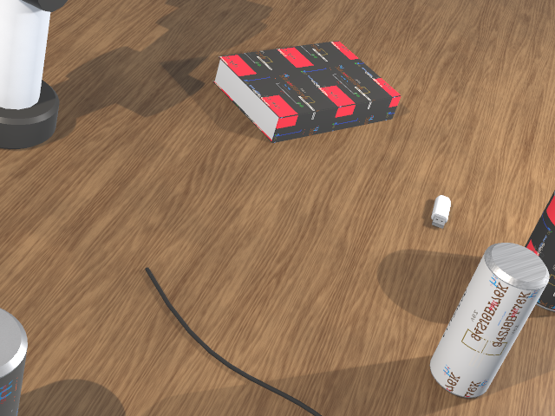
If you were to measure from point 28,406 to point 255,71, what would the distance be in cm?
50.9

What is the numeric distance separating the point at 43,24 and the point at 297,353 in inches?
14.54

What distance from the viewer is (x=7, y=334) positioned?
610 millimetres

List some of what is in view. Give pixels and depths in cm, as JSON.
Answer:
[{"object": "book", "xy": [305, 90], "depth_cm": 110.6}, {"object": "can", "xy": [488, 319], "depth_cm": 78.7}]

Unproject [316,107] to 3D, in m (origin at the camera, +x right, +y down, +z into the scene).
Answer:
(0.042, -0.109, 1.084)

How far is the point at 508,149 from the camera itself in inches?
46.64

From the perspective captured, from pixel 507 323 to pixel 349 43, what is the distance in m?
0.60

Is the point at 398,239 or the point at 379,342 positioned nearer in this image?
the point at 379,342

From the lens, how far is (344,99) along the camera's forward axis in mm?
1112

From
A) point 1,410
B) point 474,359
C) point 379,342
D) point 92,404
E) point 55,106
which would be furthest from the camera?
point 55,106

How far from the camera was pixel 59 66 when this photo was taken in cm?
108.0

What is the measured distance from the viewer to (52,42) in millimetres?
1113

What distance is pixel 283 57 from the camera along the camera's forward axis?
1151 mm

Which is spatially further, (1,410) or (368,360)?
(368,360)

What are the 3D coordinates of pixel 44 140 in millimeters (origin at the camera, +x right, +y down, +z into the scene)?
(-223, -64, 964)

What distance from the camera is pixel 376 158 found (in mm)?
1097

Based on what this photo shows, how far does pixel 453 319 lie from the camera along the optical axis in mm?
823

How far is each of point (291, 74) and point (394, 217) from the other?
0.22 m
